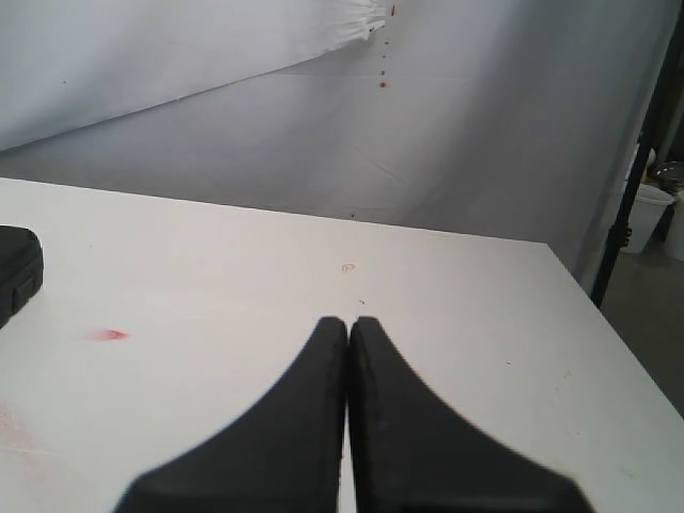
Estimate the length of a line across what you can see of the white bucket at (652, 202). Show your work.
Actual size ≈ 32.6 cm
Opposite edges: (637, 252), (658, 188)
Size in the image = √((658 − 637)² + (252 − 188)²) = 67 px
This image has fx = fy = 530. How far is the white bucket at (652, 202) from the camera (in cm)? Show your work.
Depth = focal length × actual size / size in the image = 530 × 32.6 / 67 = 257.9 cm
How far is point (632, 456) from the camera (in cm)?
40.3
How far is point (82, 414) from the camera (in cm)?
36.8
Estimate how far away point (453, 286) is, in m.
0.599
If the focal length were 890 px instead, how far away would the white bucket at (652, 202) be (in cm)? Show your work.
Depth = focal length × actual size / size in the image = 890 × 32.6 / 67 = 433.0 cm
